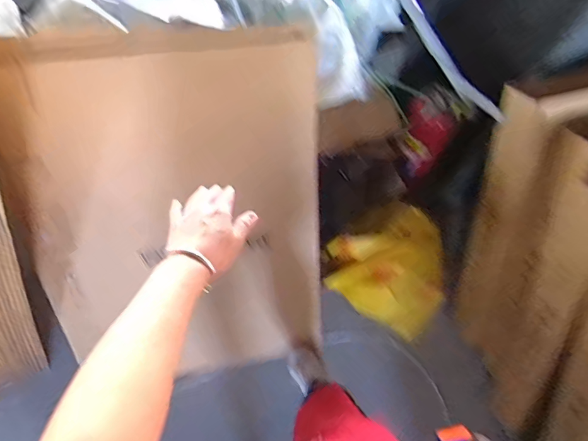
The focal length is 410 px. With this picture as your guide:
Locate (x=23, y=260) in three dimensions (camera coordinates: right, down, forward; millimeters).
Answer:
(-694, 103, 1039)

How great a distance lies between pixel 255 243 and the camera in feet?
3.675

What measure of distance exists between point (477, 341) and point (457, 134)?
0.657 metres

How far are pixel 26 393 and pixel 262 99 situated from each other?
45.75 inches

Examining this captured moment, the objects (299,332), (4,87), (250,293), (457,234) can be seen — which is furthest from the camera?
(457,234)

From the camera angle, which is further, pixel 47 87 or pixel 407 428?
pixel 407 428

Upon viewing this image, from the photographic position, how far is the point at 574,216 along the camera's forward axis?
0.944 m

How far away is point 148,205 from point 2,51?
0.430m

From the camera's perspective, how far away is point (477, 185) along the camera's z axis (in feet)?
4.345

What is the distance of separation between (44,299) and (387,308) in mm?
1022

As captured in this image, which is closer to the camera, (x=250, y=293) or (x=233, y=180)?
(x=233, y=180)

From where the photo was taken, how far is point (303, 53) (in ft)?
2.978

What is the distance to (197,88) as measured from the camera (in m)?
0.858

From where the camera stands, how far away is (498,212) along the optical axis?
3.521 feet

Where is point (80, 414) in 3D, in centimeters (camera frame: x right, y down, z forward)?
(-15.0, 13.6, 28.5)

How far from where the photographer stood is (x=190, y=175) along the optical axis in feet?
3.260

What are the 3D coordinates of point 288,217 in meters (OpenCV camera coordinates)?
(-0.016, -0.009, 1.083)

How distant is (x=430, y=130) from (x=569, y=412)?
2.694ft

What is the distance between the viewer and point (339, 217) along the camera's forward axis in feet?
5.027

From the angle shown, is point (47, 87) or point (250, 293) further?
point (250, 293)

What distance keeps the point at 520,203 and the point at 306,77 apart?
1.949 feet

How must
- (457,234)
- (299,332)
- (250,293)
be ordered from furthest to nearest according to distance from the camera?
1. (457,234)
2. (299,332)
3. (250,293)

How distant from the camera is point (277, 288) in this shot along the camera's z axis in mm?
1219
